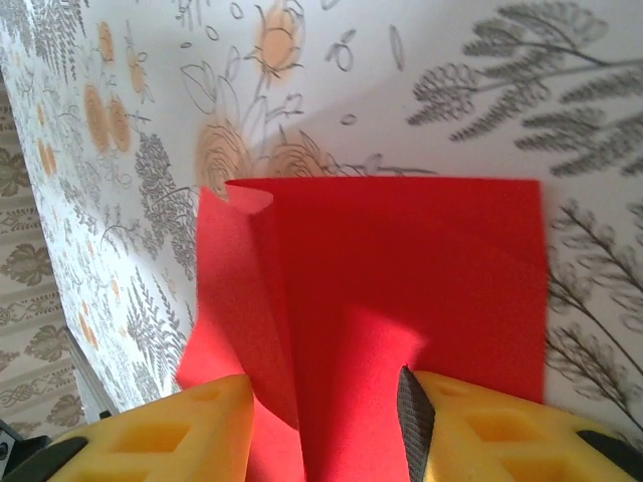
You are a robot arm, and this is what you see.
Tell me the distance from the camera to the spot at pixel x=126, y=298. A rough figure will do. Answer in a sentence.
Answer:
By my estimate, the spot at pixel x=126, y=298 is 287 millimetres from the camera.
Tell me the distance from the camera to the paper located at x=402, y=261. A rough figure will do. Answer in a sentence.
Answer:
By my estimate, the paper located at x=402, y=261 is 87 millimetres from the camera.
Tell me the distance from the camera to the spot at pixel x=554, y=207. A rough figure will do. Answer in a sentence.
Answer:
By my estimate, the spot at pixel x=554, y=207 is 64 millimetres from the camera.
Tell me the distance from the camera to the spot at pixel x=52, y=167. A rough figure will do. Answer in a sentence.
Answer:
By my estimate, the spot at pixel x=52, y=167 is 374 millimetres from the camera.
